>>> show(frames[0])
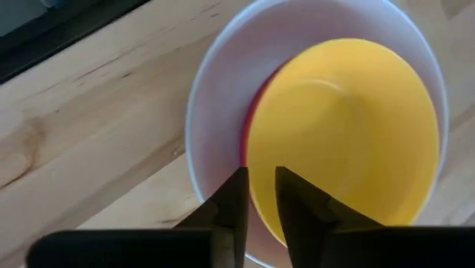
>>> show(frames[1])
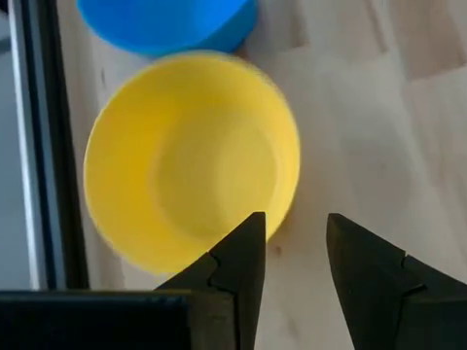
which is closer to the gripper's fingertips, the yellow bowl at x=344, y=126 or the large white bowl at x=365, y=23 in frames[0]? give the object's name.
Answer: the yellow bowl
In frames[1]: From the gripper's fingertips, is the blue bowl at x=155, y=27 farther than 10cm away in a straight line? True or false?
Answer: true
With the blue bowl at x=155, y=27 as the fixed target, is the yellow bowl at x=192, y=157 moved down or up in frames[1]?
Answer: up
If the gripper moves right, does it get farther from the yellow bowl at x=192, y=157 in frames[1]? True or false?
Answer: true
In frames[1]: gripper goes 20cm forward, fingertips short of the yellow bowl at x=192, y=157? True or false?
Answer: false
